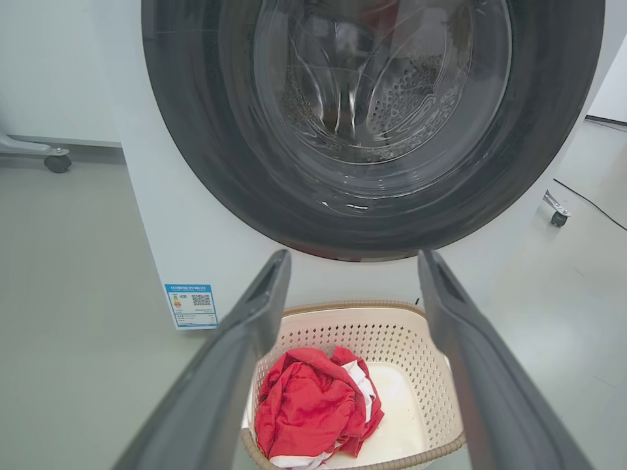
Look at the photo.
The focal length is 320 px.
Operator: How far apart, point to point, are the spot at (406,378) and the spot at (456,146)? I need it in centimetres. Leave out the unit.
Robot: 39.8
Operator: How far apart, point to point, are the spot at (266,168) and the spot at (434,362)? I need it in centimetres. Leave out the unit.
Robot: 39.2
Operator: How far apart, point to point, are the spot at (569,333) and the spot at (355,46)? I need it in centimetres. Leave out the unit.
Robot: 78.4
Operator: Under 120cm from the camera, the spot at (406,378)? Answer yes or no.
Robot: yes
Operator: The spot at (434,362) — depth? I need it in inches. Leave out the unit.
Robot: 19.2
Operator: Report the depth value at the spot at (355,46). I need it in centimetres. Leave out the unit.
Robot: 37.4
